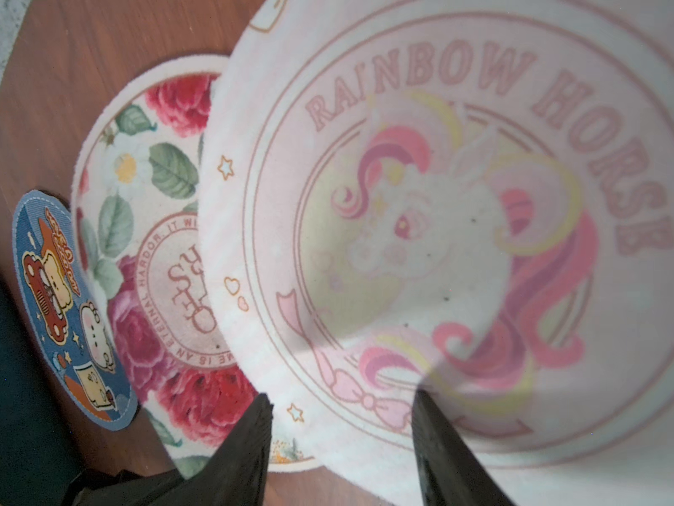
Measured from the camera, the closer of the surface at (609,307) and the surface at (284,98) is the surface at (609,307).
distance from the surface at (181,18) to the surface at (605,203) is roughly 14.6 cm
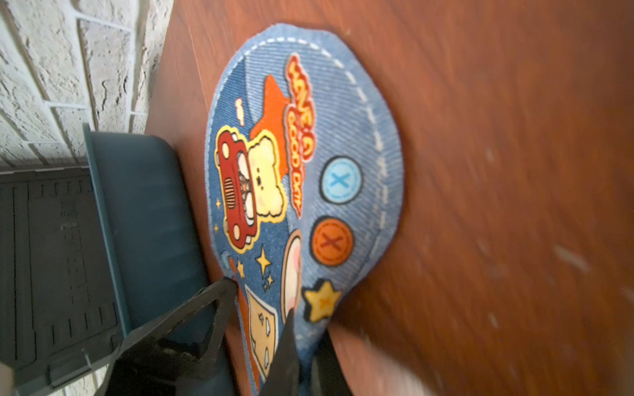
Measured from the camera, the closer of the surface at (229,77) and the surface at (127,379) is the surface at (229,77).
distance from the surface at (127,379) to the surface at (219,380) is roughly 7.4 cm
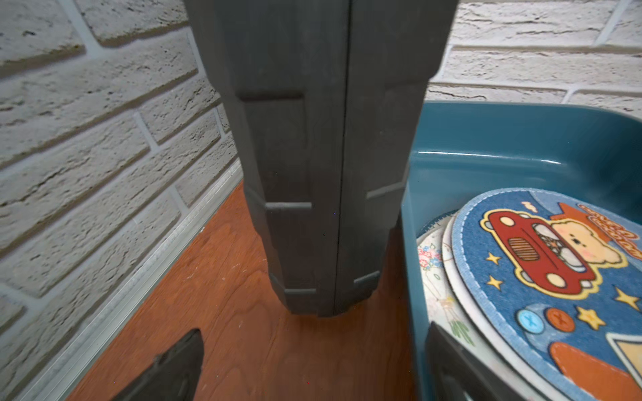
Measured from the camera, the closer of the surface at (237,295) and the surface at (251,362) is the surface at (251,362).
distance from the surface at (341,373) to the surface at (394,190) is roughly 13.2 cm
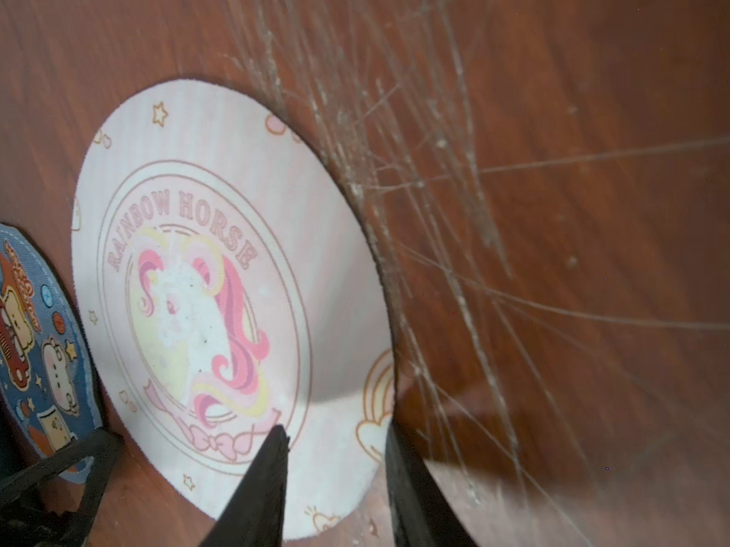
Measured from the camera, the closer of the surface at (703,410) and the surface at (248,236) is the surface at (703,410).
distance from the surface at (327,170) to the surface at (470,101) is roughly 3.9 cm
